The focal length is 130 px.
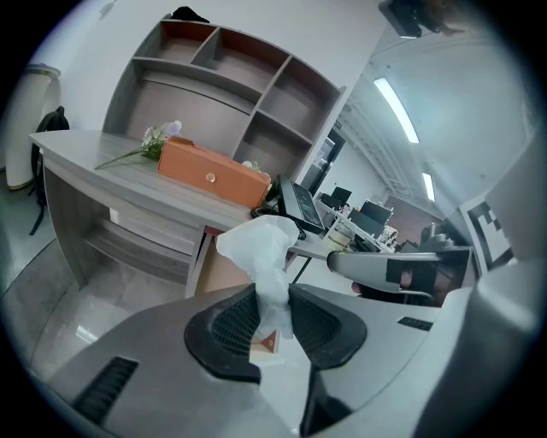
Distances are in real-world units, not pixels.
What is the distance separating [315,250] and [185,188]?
0.298m

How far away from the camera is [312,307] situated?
0.069 meters

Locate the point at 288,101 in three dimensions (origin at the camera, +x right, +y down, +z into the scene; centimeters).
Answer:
(6.2, -53.9, 46.9)

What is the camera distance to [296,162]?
548mm

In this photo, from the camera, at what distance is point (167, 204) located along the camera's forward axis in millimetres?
150

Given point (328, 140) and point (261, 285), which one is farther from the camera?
point (328, 140)

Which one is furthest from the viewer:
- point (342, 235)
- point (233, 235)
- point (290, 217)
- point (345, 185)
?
point (345, 185)

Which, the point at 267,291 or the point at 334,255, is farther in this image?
the point at 334,255

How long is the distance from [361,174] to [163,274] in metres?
4.709

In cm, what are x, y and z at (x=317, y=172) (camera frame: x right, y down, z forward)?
(121.3, -131.7, 345.5)

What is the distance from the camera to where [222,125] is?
0.463 m

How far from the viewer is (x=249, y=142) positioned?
0.520 m

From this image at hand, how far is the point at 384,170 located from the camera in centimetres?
325.5

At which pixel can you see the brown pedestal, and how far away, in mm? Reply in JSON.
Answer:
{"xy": [224, 272], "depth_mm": 275}

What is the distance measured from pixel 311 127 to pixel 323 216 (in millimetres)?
3459

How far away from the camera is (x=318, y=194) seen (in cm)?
357.7

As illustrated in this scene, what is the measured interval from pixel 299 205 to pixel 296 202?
0.50 inches

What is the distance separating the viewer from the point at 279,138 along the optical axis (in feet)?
1.770
